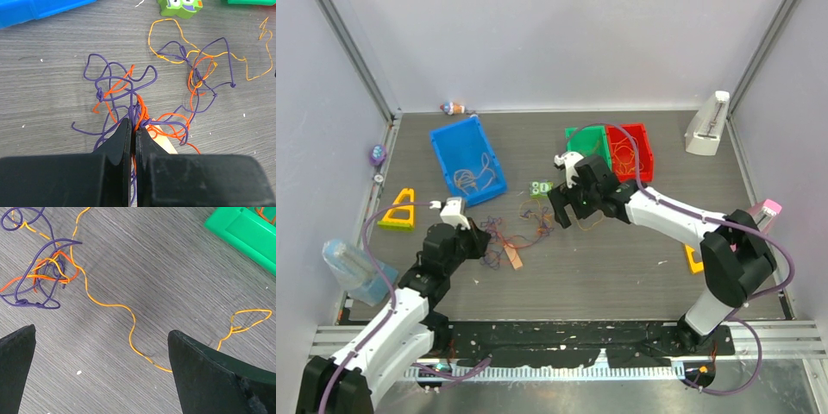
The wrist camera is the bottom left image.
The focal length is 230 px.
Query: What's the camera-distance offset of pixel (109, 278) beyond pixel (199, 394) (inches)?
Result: 4.9
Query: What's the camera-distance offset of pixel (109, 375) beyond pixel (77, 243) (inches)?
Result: 1.6
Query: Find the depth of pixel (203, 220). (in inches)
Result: 8.8
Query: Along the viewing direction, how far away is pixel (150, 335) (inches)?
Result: 9.4
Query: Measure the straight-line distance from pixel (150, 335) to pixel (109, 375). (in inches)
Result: 2.4
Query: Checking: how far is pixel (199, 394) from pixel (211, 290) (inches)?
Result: 5.8
